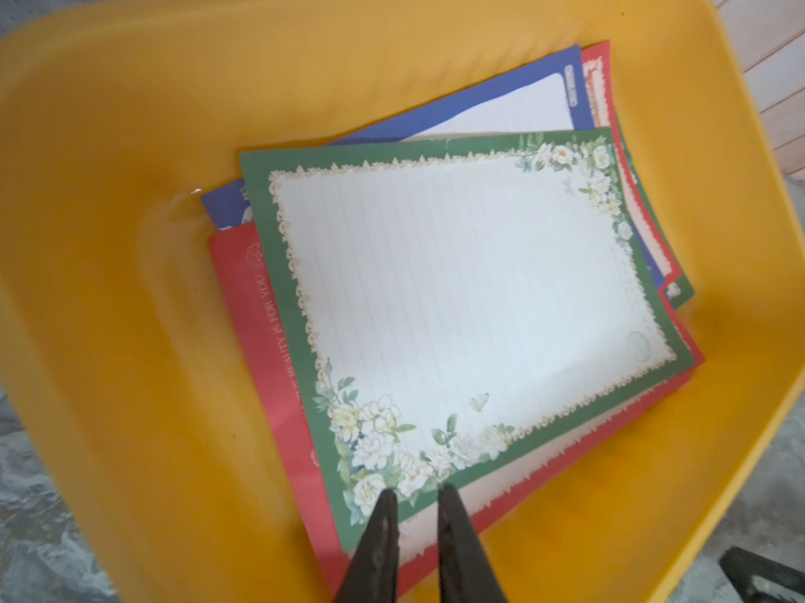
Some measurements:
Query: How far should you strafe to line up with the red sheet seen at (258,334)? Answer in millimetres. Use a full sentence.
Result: The side-to-side move that centers the gripper on the red sheet seen at (258,334) is 68 mm left.
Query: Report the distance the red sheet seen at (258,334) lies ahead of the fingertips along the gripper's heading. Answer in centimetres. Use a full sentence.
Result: The fingertips would come level with the red sheet seen at (258,334) after a forward move of 6 cm.
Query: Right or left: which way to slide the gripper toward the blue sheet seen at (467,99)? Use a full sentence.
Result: To grasp the blue sheet seen at (467,99), the jaws have to slide right.
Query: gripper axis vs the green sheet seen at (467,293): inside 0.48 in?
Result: No.
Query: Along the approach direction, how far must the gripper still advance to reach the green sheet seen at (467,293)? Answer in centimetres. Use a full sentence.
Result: The along-axis distance from the fingertips to the green sheet seen at (467,293) works out to 10 cm.
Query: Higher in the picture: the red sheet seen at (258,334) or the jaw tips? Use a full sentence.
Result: The red sheet seen at (258,334) is higher in the picture.
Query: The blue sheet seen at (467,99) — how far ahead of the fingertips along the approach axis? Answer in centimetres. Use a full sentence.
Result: For the fingertips to be even with the blue sheet seen at (467,99), the arm must advance 15 cm.
